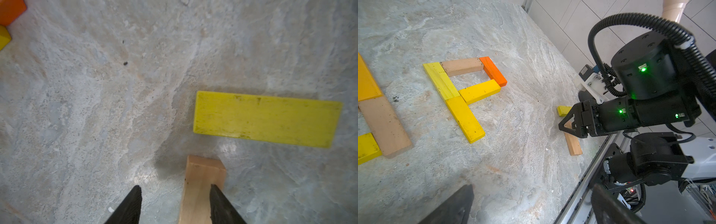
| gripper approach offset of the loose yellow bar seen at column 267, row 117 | 0.015 m. |
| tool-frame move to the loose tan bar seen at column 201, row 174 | Right 0.021 m, up 0.008 m, forward 0.007 m. |
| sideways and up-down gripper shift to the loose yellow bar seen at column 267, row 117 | Right 0.064 m, up 0.050 m. |
